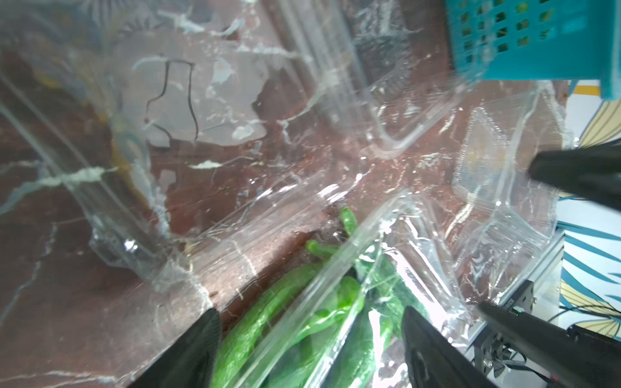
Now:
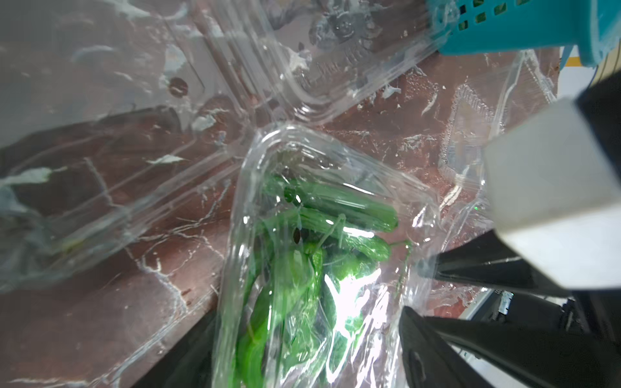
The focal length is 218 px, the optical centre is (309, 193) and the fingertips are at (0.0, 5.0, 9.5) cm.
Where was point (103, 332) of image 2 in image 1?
[135, 330]
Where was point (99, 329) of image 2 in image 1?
[132, 326]
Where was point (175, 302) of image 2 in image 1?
[202, 303]
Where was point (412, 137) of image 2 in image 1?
[429, 155]
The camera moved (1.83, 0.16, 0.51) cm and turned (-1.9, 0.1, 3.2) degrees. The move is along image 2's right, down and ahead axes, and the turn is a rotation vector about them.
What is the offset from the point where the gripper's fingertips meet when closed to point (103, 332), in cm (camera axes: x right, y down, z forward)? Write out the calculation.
Match in image 1: (135, 330)
Lens distortion: small
Without the rotation = (135, 330) rotated by (1.9, -0.1, -3.2) degrees = (146, 330)
Disparity in x = 146 - 103 = 43 px
Pixels from centre = 146 - 309 = -163 px
Depth = (focal length * move right - pixels from centre * move ahead) / disparity = (218 * 1.83 - (-163) * 0.51) / 43 = (398.94 - (-83.13)) / 43 = 482.07 / 43 = 11.2 cm
Right of the camera ≈ -10.7 cm
Down from the camera ≈ 6.7 cm
Offset = (right, down, depth) - fingertips = (-10.7, 6.7, 11.2) - (0.0, 5.0, 9.5) = (-10.7, 1.7, 1.7) cm
Between the fingers? no
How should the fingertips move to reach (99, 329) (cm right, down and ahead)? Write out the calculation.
Match in image 1: (132, 326)
Lens distortion: small
Without the rotation = (132, 326) rotated by (1.9, -0.1, -3.2) degrees = (142, 326)
Disparity in x = 142 - 99 = 43 px
Pixels from centre = 142 - 309 = -167 px
Depth = (focal length * move right - pixels from centre * move ahead) / disparity = (218 * 1.83 - (-167) * 0.51) / 43 = (398.94 - (-85.17)) / 43 = 484.11 / 43 = 11.3 cm
Right of the camera ≈ -11.0 cm
Down from the camera ≈ 6.6 cm
Offset = (right, down, depth) - fingertips = (-11.0, 6.6, 11.3) - (0.0, 5.0, 9.5) = (-11.0, 1.6, 1.8) cm
Between the fingers? no
